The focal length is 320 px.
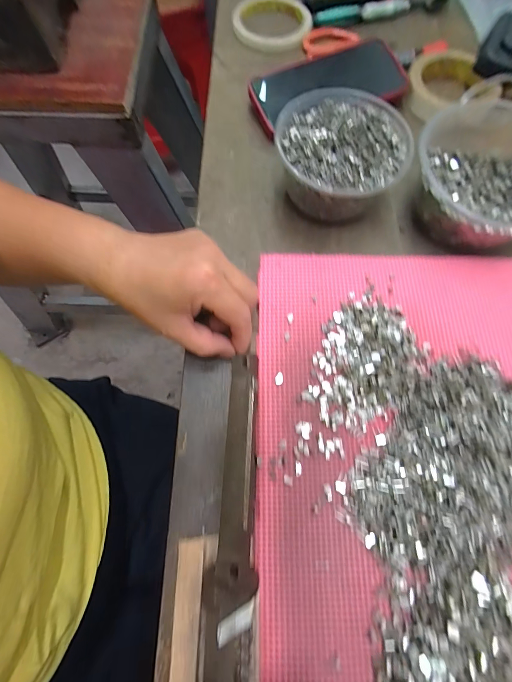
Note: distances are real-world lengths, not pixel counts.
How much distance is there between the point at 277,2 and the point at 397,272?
0.405m

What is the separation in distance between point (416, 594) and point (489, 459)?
0.097 metres

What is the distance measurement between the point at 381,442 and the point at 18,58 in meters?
0.615

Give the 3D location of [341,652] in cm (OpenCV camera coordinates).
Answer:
(5.2, 18.8, 19.5)

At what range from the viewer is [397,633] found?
0.638 feet

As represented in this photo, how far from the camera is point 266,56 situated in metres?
0.392

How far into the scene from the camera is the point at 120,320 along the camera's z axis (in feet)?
3.412

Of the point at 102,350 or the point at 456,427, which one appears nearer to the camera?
the point at 456,427

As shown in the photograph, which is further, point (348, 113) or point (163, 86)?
point (163, 86)

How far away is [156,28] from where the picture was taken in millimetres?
558

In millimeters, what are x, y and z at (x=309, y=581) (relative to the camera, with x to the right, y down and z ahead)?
(35, 154, 208)

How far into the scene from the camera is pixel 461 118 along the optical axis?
34.8 centimetres

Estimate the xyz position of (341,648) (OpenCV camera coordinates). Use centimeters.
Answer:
(5.2, 18.6, 19.6)

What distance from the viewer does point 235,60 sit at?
1.248ft

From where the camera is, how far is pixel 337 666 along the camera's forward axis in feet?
0.633

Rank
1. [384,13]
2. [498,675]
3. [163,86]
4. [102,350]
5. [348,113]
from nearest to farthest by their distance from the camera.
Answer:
[498,675] → [348,113] → [384,13] → [163,86] → [102,350]

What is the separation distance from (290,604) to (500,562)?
5.44 inches

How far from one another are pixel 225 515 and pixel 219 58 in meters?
0.491

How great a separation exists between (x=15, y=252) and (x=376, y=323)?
284 mm

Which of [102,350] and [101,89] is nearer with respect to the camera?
[101,89]

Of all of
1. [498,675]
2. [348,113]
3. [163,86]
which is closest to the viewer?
[498,675]

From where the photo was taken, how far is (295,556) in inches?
8.36

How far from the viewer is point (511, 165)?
0.297 metres
